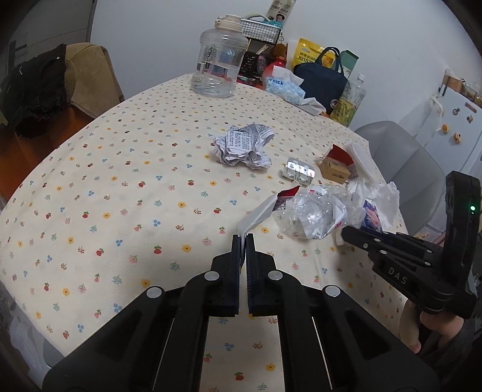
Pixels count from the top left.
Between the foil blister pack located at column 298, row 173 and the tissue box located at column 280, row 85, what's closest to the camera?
foil blister pack

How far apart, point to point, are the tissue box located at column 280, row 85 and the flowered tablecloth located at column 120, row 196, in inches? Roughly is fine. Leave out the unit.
23

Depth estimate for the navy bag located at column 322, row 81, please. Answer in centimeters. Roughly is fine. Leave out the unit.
58

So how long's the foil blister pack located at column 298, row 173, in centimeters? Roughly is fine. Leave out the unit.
4

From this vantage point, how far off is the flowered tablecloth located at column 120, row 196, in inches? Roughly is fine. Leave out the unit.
6

